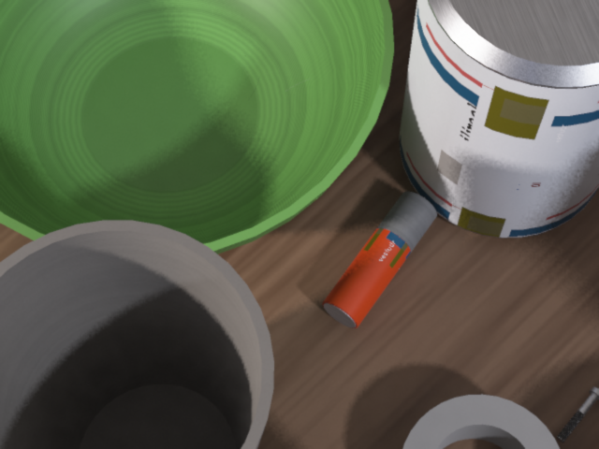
Along the viewing direction, how far away is the bolt at [579, 414]? Tell me briefly. -> Somewhere near 14.7 inches.
The battery at [380, 259] from the bolt at [579, 414], distance? Tell me briefly. -> Just about 3.2 inches.
Okay, pixel [544, 58] versus pixel [401, 65]: which one's closer to the camera? Tell me briefly. -> That would be pixel [544, 58].
At what distance from the camera does the battery at [380, 259] appear? Tell me briefly. -> I'd say 15.2 inches.
What's the spatial distance between pixel [401, 65] and pixel [96, 359]? Tell me briefly. -> Straight line: 6.4 inches.
